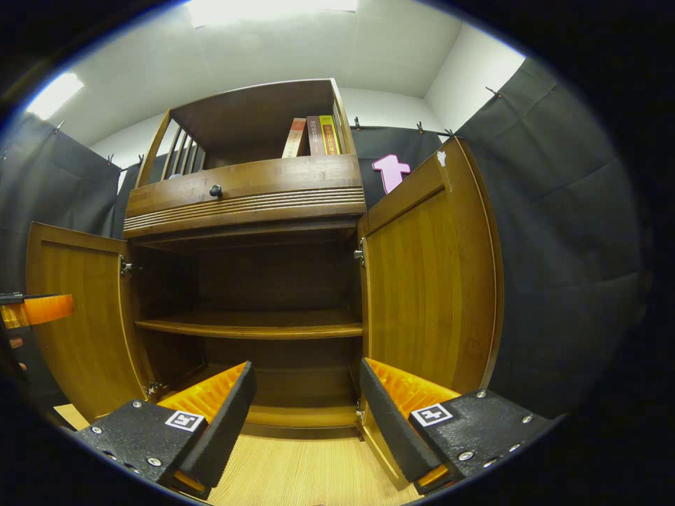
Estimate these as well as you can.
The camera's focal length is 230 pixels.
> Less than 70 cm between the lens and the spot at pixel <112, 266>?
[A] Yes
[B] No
[A] Yes
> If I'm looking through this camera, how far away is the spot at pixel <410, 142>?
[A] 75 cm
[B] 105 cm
[B] 105 cm
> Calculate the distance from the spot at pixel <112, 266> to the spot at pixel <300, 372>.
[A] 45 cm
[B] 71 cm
[B] 71 cm
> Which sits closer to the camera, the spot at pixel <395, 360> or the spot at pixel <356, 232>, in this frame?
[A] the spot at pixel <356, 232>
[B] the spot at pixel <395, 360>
[B] the spot at pixel <395, 360>
